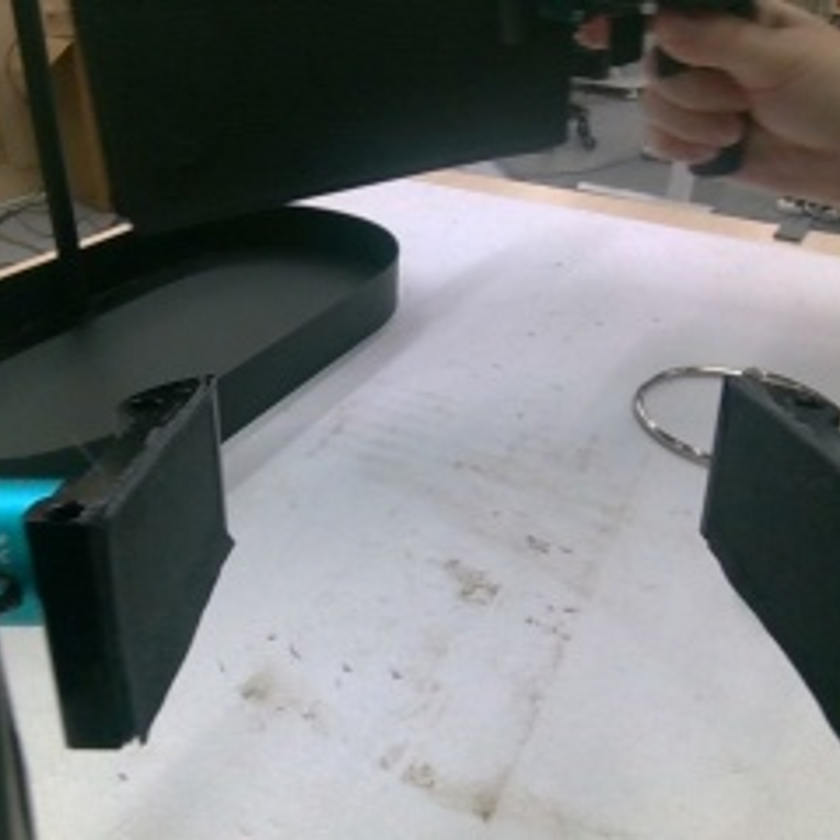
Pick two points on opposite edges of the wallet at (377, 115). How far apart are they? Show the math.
Actual size ~ 18.8 cm
Edge pixels: (99, 115), (572, 115)
Size in pixels = 572 - 99 = 473 px
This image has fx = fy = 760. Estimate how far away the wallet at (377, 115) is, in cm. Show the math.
Depth = focal length * actual size / size in pixels = 760 * 18.8 / 473 = 30.2 cm
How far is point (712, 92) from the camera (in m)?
0.326
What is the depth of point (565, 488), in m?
0.290
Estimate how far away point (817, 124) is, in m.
0.325
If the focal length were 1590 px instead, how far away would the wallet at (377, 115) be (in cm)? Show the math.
Depth = focal length * actual size / size in pixels = 1590 * 18.8 / 473 = 63.2 cm
